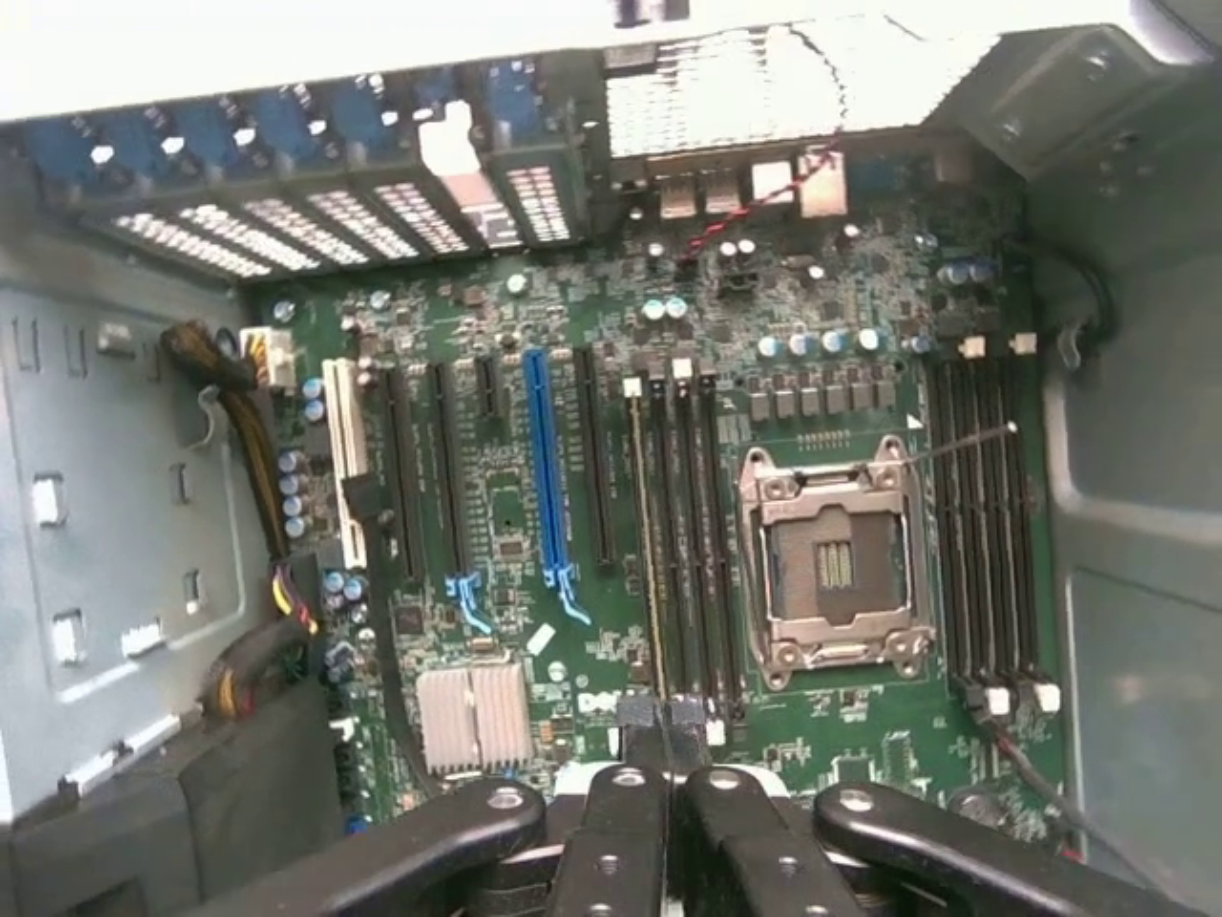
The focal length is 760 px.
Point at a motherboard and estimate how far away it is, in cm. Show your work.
Pixel: (732, 476)
Edges: (297, 546), (1043, 491)
Size in pixels = sqrt((1043 - 297)^2 + (546 - 491)^2) = 748 px
True size: about 31.6 cm
Depth = focal length * true size / size in pixels = 760 * 31.6 / 748 = 32.1 cm
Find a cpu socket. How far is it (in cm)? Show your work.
Pixel: (833, 533)
Edges: (827, 466), (844, 666)
Size in pixels = sqrt((844 - 827)^2 + (666 - 466)^2) = 201 px
True size: about 8.4 cm
Depth = focal length * true size / size in pixels = 760 * 8.4 / 201 = 31.8 cm
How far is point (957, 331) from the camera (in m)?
0.30
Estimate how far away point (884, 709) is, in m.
0.32
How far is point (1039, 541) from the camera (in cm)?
31.4
